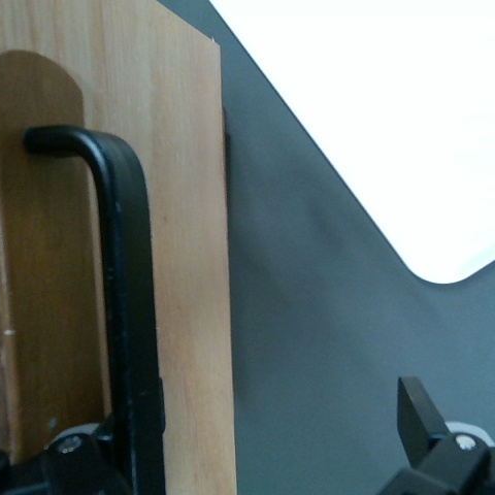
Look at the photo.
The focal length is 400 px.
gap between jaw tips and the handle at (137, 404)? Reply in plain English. The gap between the jaw tips and the handle at (137, 404) is about 60 mm.
